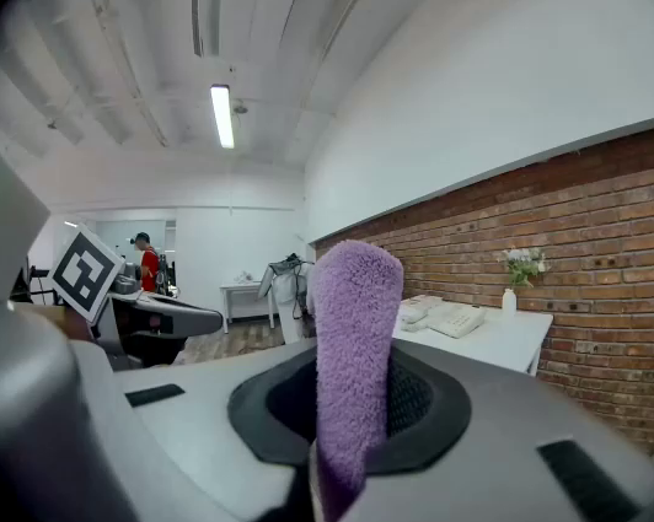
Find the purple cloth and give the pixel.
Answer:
[354, 312]

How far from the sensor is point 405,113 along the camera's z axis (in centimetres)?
101.0

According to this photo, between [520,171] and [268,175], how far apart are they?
387.7 centimetres

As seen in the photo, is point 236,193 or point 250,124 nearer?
point 250,124

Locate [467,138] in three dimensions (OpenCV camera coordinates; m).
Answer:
(0.693, -0.614, 0.647)

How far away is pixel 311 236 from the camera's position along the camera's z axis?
3332 millimetres

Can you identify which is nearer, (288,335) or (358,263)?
(358,263)

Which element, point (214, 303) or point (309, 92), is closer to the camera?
point (309, 92)

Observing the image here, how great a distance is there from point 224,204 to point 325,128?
226.9 centimetres

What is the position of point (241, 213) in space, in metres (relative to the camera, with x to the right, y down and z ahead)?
(-1.639, -0.881, 3.350)

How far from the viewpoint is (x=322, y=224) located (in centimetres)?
273.4

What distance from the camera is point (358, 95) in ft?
5.091

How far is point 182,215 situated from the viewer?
9.768 feet

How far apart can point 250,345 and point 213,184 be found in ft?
9.484

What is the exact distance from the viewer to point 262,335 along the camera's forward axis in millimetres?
2808

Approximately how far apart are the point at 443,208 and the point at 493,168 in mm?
443

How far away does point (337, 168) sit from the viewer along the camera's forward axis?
2.160 m

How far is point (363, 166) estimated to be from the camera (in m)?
1.606
